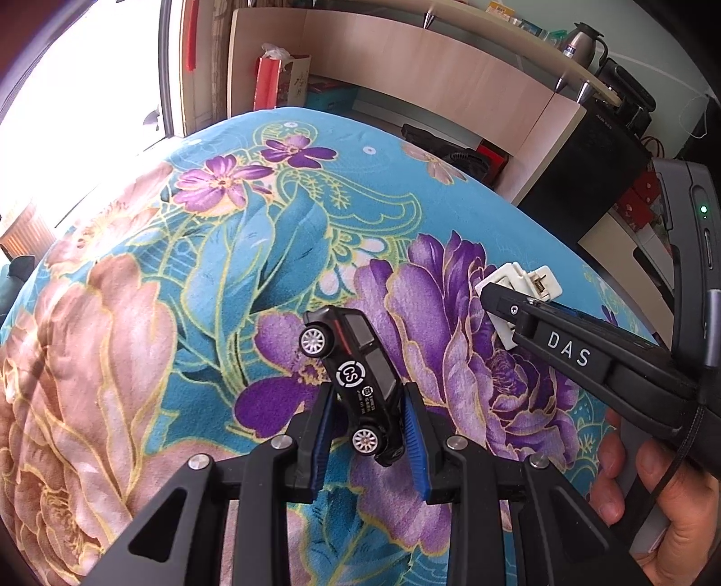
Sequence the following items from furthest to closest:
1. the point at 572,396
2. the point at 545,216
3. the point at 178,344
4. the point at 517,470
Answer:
the point at 545,216
the point at 572,396
the point at 178,344
the point at 517,470

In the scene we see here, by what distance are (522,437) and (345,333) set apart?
0.132 meters

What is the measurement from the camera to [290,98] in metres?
0.864

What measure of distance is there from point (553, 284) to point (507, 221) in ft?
0.400

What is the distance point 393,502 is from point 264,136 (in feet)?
1.004

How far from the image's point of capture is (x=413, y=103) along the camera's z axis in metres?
0.989

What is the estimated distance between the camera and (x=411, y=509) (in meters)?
0.110

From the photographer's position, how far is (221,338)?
0.398ft

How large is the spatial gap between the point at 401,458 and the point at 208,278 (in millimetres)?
137

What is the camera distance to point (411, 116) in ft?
3.893

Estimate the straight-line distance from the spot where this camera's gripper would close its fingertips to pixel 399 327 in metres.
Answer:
0.043

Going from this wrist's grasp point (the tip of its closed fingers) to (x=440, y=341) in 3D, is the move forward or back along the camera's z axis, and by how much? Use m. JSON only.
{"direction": "forward", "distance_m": 0.028}

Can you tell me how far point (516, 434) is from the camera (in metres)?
0.144

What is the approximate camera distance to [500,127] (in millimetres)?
901

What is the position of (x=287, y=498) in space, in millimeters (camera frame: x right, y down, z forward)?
(-22, 51, 65)

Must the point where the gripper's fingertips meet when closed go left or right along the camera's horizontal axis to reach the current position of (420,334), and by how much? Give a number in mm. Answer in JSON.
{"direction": "right", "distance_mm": 32}

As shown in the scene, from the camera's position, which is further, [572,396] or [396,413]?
[572,396]

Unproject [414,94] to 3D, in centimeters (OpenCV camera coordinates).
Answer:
(22.2, -101.8, 94.4)

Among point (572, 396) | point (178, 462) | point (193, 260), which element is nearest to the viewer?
point (178, 462)

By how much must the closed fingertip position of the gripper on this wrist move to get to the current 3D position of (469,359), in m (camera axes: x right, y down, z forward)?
(0.063, -0.009, 0.027)

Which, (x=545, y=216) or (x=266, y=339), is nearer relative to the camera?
(x=266, y=339)

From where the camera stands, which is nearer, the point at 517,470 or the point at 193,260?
the point at 517,470

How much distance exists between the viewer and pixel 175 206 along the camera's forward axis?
147 millimetres

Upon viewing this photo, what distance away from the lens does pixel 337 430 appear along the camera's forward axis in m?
0.121

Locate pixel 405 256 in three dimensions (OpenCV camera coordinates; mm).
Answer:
(26, -41, 182)

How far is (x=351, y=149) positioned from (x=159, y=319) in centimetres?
22.1

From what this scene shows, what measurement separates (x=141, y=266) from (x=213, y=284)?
0.173 ft
